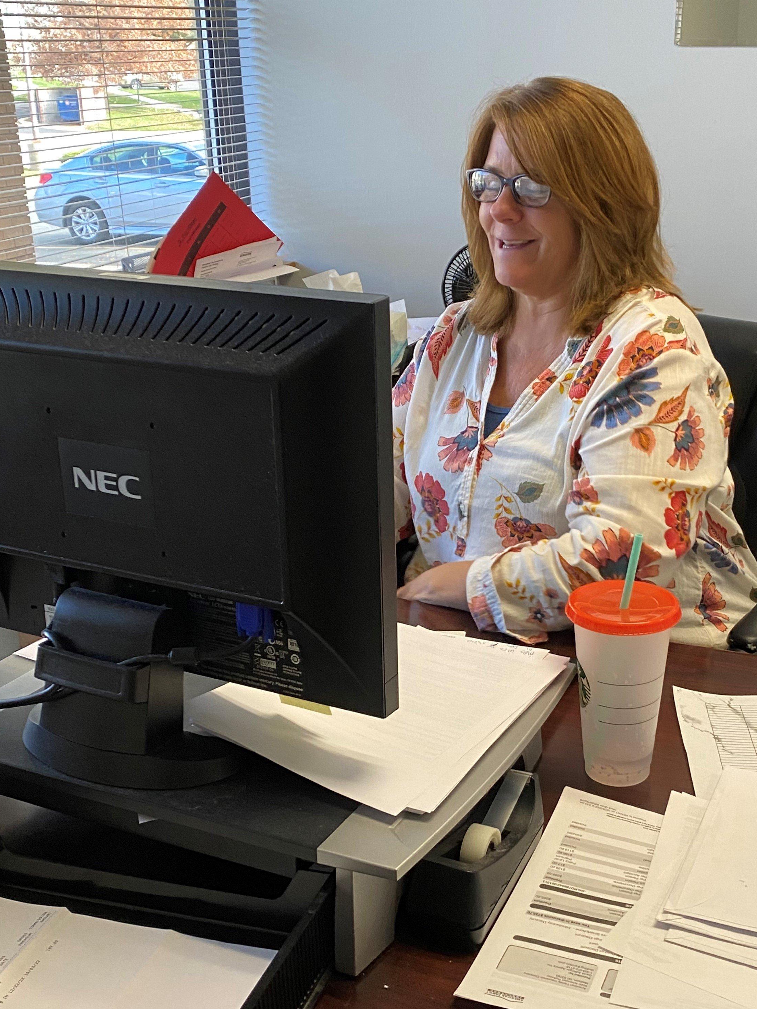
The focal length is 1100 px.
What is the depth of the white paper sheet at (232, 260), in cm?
254.3
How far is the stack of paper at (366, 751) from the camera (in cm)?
96.3
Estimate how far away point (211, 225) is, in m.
2.404
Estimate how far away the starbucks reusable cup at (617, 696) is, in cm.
101.9
